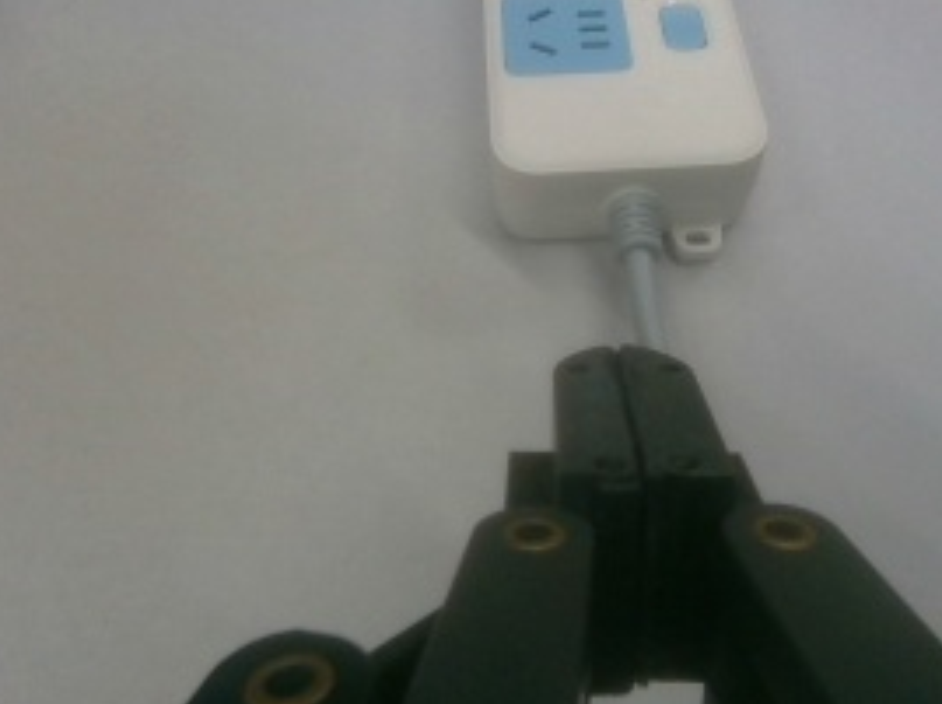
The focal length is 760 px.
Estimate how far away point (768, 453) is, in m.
0.182
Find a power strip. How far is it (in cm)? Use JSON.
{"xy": [625, 103], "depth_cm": 19.5}
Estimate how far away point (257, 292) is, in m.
0.201
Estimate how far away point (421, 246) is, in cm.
20.9
